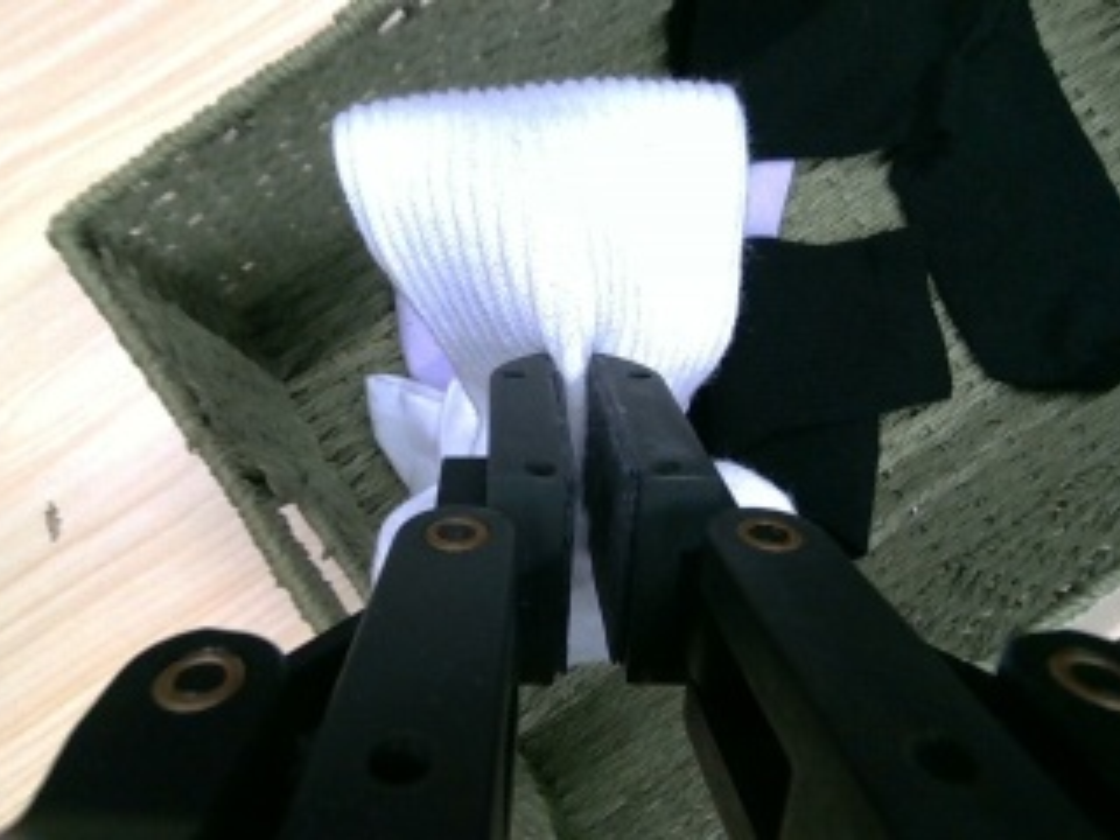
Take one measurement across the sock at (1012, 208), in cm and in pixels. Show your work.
True size ≈ 13.9 cm
Opposite edges: (946, 73), (1101, 387)
Size in the image = √((1101 - 946)² + (387 - 73)²) = 350 px
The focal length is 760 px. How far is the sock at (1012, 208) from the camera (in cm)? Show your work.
Distance from the camera = focal length · true size / size in the image = 760 · 13.9 / 350 = 30.2 cm
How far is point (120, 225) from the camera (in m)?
0.210
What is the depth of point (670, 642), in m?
0.087
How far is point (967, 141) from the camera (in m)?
0.297
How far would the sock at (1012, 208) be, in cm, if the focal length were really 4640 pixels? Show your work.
Distance from the camera = focal length · true size / size in the image = 4640 · 13.9 / 350 = 184.3 cm
